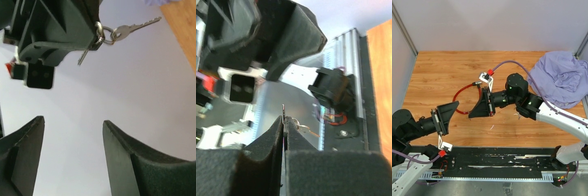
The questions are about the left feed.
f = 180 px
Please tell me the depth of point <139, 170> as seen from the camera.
66 millimetres
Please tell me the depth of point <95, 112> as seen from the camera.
803 millimetres
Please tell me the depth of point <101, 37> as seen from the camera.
117 millimetres
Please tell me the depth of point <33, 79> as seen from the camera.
237 millimetres
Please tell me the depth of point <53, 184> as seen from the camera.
754 millimetres
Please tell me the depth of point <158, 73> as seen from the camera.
804 millimetres
